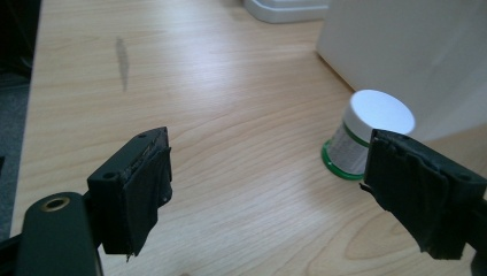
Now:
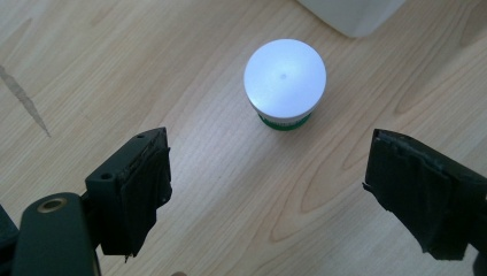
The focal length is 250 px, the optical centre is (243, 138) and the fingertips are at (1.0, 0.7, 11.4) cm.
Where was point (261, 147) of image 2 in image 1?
[317, 182]
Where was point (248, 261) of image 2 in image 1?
out of view
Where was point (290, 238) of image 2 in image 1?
out of view
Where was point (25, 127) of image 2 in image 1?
[108, 76]
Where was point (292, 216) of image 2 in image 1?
[335, 257]
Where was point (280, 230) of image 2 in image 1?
[319, 267]
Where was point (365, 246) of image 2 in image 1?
out of view
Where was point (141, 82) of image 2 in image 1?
[230, 95]
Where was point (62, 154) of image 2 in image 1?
[125, 107]
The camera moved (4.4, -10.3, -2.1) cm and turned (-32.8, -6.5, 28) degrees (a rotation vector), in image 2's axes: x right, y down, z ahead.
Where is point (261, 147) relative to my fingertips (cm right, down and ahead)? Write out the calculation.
Same point in image 1: (317, 182)
Lens distortion: small
With the camera's turn undone = (317, 182) rotated by (32.8, 6.5, -28) degrees = (335, -20)
Disparity in y = -20 - 147 = -167 px
Pixels from centre = -20 - 138 = -158 px
Depth = (focal length · move down - pixels from centre · move ahead) / disparity = (250 · (-10.3) - (-158) · (-2.1)) / (-167) = (-2575 - 331.8) / (-167) = -2906.8 / (-167) = 17.4 cm
Right of the camera = (x - centre x) · depth / focal length = (261 - 243) · 17.4 / 250 = 1.3 cm
Down from the camera = (y - centre y) · depth / focal length = (147 - 138) · 17.4 / 250 = 0.6 cm
Offset = (right, down, depth) - fingertips = (1.3, 0.6, 17.4) - (1.0, 0.7, 11.4) = (0.3, -0.1, 6.0) cm
Would closing now pinch that exact spot? no
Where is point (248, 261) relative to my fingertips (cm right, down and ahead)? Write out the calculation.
Same point in image 1: out of view, so can't triangulate
Estimated depth ≈ 16.7 cm
Right of the camera = (x - centre x) · depth / focal length = (248 - 243) · 16.7 / 250 = 0.3 cm
Down from the camera = (y - centre y) · depth / focal length = (261 - 138) · 16.7 / 250 = 8.2 cm
Offset = (right, down, depth) - fingertips = (0.3, 8.2, 16.7) - (1.0, 0.7, 11.4) = (-0.7, 7.5, 5.3) cm
Would closing now pinch that exact spot? no
